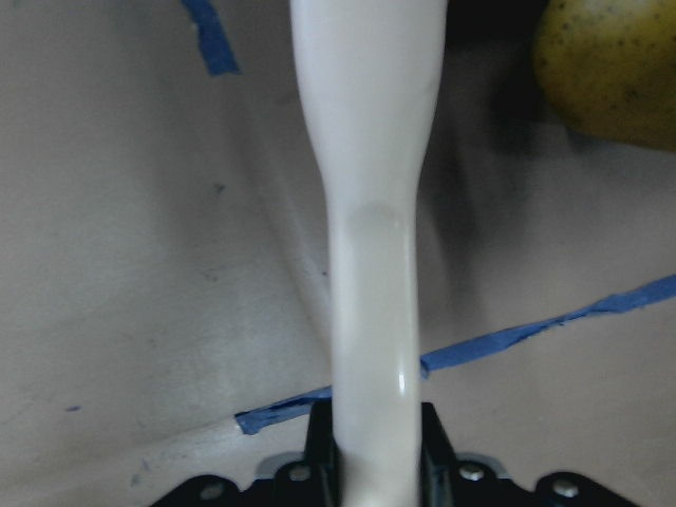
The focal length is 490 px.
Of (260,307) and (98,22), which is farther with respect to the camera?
(260,307)

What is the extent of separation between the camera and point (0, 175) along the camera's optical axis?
17.9 centimetres

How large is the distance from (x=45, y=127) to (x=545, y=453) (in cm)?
24.4

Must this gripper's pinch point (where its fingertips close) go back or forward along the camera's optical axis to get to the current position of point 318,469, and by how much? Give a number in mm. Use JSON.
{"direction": "back", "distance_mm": 45}

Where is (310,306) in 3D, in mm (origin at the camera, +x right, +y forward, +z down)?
(-13, 196, 22)

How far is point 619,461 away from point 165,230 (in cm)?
22.2

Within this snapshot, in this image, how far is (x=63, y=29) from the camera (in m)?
0.16

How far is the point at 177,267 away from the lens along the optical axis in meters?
0.19

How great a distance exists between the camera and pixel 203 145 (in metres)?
0.18

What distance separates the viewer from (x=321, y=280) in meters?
0.19

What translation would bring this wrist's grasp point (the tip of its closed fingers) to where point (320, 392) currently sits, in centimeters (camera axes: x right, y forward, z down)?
(-2.1, 4.9, 0.1)

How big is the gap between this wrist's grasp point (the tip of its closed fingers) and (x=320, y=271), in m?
0.06

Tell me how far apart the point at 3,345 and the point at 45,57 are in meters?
0.12

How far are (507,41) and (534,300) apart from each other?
9.8cm

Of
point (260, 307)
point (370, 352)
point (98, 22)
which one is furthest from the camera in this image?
point (260, 307)

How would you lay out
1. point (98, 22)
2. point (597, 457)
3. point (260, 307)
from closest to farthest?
point (98, 22) < point (260, 307) < point (597, 457)

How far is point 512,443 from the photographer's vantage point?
0.22m

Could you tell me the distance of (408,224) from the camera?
0.13m

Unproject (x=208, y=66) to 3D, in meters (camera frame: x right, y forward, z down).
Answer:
(-0.046, 0.168, -0.064)

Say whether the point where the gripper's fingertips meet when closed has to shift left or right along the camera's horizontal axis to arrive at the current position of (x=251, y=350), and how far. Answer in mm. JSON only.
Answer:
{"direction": "left", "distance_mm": 49}

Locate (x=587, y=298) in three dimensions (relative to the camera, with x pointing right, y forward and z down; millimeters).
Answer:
(99, 196, 18)

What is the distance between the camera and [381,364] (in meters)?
0.13

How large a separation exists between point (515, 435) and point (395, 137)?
0.16 metres

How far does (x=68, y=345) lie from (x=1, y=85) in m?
0.10

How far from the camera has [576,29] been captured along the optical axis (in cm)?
12.9

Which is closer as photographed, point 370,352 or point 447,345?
point 370,352
